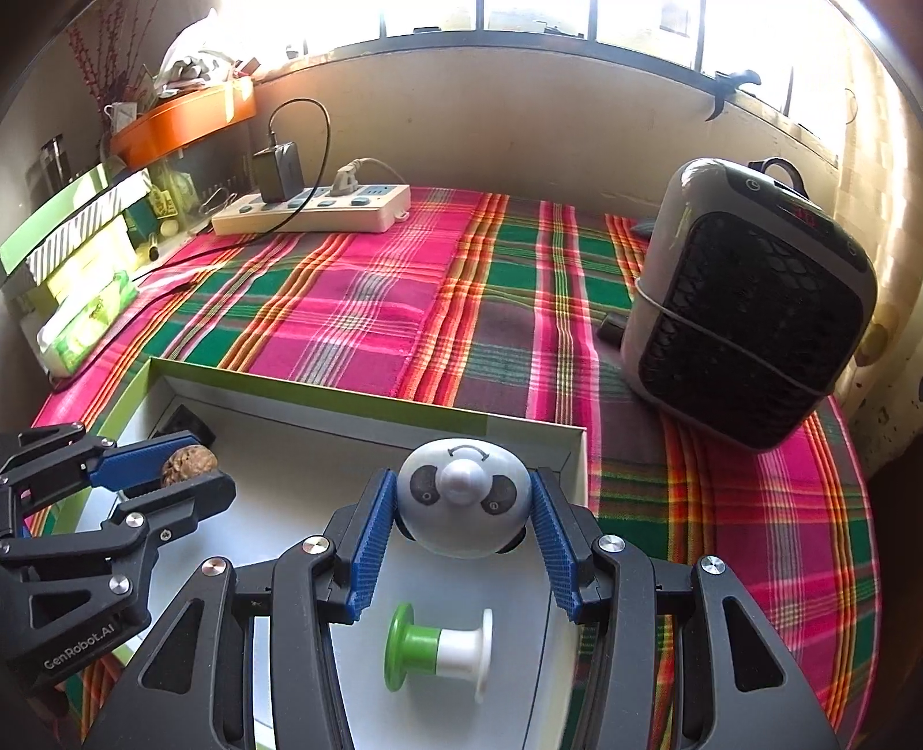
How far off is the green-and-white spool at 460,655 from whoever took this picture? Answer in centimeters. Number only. 8.2
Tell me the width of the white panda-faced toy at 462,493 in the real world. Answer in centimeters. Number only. 4.3
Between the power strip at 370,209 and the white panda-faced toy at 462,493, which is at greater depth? power strip
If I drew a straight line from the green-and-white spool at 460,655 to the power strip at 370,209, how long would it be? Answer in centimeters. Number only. 32.8
